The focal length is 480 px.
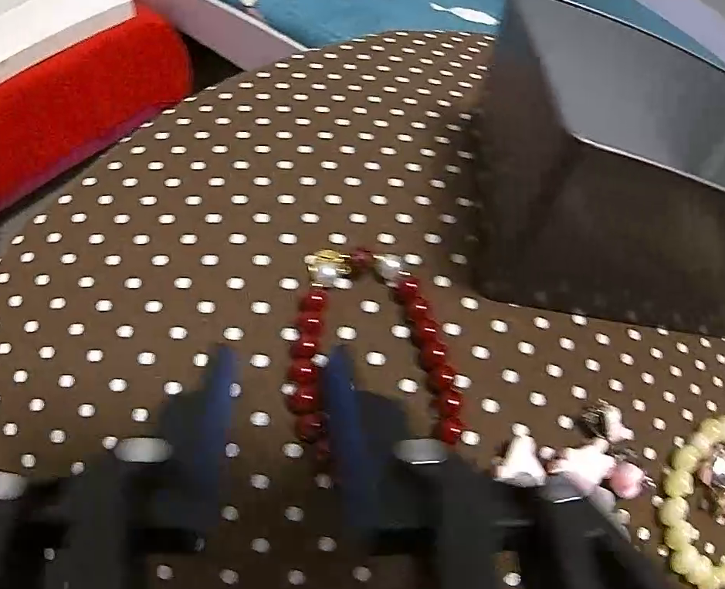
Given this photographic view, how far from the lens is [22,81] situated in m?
0.699

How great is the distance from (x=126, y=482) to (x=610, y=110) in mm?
136

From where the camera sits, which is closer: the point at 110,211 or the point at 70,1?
the point at 110,211

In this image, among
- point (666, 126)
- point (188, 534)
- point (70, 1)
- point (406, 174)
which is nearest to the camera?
point (188, 534)

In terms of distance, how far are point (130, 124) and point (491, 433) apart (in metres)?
1.146

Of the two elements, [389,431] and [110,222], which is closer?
[389,431]

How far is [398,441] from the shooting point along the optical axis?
0.086m

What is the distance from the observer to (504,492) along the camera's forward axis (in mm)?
78

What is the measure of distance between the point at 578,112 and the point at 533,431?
0.292ft

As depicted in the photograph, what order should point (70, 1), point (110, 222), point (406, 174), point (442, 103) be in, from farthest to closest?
1. point (70, 1)
2. point (442, 103)
3. point (406, 174)
4. point (110, 222)

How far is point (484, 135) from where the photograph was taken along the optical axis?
0.175 m

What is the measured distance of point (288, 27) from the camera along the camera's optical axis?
75.5 centimetres

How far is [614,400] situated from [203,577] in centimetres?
13.4

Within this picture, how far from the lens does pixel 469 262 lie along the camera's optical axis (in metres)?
0.160

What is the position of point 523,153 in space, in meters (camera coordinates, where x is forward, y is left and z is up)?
(0.130, -0.048, 0.040)

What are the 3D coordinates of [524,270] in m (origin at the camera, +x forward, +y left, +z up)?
(0.141, -0.050, 0.006)

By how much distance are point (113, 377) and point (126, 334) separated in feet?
0.049

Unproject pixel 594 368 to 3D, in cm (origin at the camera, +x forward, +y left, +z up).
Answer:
(14.8, -8.0, -2.7)

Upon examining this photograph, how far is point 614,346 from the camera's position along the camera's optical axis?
0.151 metres

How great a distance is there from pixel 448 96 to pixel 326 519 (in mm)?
185

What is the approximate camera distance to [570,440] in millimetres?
132

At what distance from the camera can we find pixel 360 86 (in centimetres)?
20.2

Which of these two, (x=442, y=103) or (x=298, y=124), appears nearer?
(x=298, y=124)
